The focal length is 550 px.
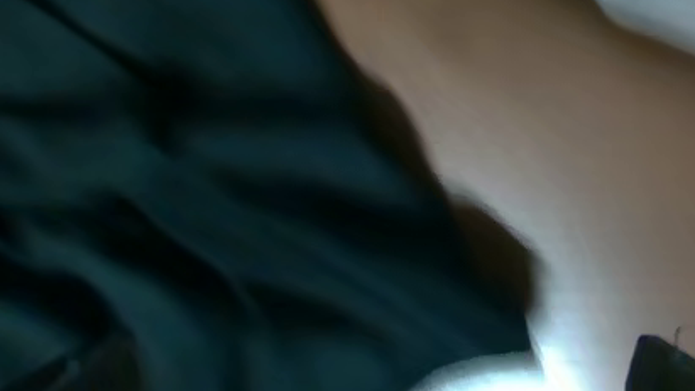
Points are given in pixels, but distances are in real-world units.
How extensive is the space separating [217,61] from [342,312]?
0.107 meters

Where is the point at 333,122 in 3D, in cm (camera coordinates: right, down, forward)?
(-0.4, -2.6, 19.9)

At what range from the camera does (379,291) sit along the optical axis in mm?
201

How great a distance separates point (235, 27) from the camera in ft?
0.676

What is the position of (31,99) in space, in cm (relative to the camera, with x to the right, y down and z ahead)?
(-13.2, -4.1, 23.6)

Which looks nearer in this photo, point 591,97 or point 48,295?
point 591,97

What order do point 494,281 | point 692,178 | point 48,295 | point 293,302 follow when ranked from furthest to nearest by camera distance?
point 48,295 → point 293,302 → point 494,281 → point 692,178

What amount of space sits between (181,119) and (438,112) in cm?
9.9

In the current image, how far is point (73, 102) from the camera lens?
22.9cm

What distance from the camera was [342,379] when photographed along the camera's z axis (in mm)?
216

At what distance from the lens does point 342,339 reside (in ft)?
0.700

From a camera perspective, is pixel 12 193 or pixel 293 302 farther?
pixel 12 193

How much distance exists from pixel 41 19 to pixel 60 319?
0.407 ft

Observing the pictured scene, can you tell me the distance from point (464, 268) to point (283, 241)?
0.224 ft

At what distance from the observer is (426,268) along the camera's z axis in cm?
19.6

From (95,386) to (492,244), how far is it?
0.141m

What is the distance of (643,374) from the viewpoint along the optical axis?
88 mm

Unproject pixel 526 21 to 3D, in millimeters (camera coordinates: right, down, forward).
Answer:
(59, -57, 174)

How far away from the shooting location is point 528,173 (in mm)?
184

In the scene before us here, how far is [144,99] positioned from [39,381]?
0.531 feet

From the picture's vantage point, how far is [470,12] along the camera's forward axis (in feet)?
0.588

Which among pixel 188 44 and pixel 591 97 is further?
pixel 188 44

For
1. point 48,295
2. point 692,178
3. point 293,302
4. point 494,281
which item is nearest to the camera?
point 692,178
